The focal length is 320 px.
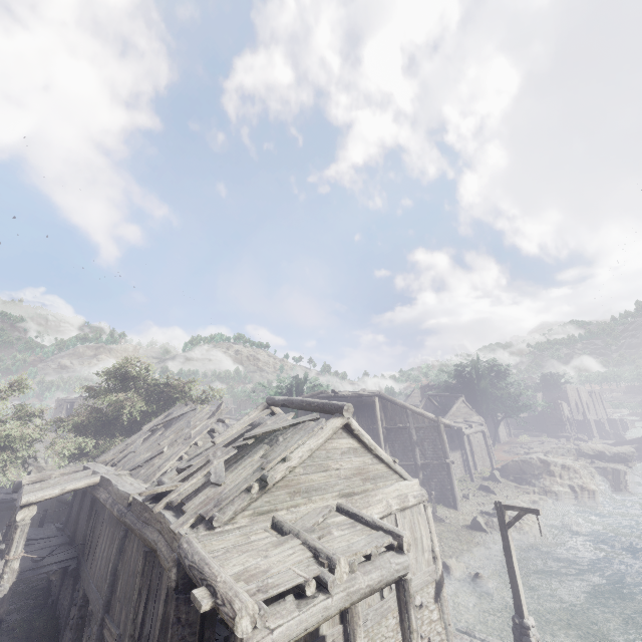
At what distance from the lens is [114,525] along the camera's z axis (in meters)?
10.6

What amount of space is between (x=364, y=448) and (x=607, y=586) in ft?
54.9

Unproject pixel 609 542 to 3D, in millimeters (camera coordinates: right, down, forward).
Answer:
(19190, 14718, 21359)

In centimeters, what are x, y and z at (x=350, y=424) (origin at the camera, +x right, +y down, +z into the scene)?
(95, 332, 1027)

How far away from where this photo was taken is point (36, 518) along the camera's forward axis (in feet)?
86.5

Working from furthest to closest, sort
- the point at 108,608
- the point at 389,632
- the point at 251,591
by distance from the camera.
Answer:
the point at 389,632, the point at 108,608, the point at 251,591

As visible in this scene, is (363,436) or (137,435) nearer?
(363,436)

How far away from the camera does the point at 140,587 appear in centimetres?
764

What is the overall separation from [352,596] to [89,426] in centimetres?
2245

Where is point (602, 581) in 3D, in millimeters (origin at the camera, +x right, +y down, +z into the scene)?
(14751, 13647, 16828)

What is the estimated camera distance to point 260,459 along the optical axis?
878 centimetres

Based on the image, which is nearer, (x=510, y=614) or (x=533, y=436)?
(x=510, y=614)

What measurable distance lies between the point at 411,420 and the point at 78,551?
22929 mm

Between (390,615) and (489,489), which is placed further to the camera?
(489,489)

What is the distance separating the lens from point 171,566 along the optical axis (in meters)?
6.59

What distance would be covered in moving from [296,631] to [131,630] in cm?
479

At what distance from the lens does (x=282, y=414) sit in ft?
38.2

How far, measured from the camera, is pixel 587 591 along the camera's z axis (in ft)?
52.9

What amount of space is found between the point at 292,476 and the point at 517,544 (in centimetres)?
2027

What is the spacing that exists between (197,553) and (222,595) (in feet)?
4.12

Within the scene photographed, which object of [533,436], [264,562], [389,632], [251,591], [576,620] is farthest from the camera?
[533,436]

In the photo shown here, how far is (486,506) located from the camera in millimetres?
25875

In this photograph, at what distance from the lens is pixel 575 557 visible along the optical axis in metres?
19.3
